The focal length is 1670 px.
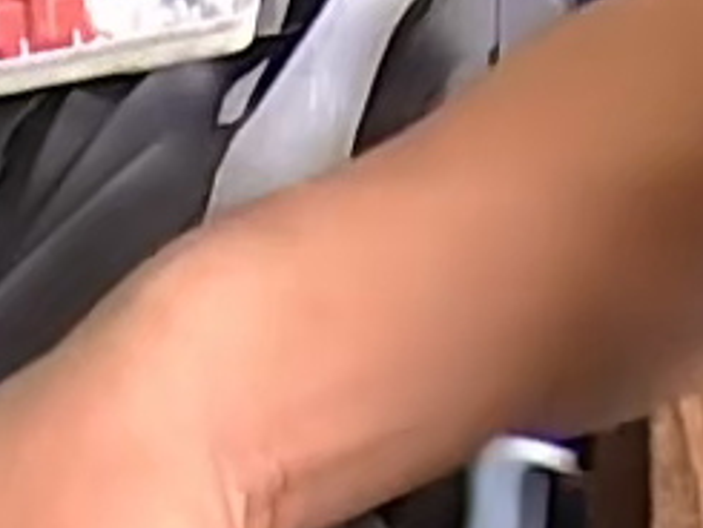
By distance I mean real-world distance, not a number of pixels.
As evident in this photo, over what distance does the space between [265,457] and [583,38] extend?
0.129 meters

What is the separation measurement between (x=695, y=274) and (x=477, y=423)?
0.061 metres

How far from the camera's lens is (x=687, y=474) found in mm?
440

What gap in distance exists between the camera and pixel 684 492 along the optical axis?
0.434 m

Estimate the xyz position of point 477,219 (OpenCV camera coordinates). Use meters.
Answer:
(0.024, -0.008, 0.316)

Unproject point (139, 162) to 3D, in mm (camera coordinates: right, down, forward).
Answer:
(-58, -28, 450)

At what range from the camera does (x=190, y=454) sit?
25.6cm

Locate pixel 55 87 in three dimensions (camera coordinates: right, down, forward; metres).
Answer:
(-0.083, -0.049, 0.462)

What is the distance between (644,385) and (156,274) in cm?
12.5

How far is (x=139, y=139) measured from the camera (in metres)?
0.456

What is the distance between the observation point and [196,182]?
0.455 m

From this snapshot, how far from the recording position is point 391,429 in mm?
302

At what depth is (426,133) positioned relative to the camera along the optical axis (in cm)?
34.0

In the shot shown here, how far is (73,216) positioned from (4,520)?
20.2 cm

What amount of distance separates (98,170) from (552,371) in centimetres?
16.0

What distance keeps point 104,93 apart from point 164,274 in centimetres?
20.0

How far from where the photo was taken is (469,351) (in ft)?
1.020

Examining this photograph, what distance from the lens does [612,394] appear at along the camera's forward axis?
13.87 inches
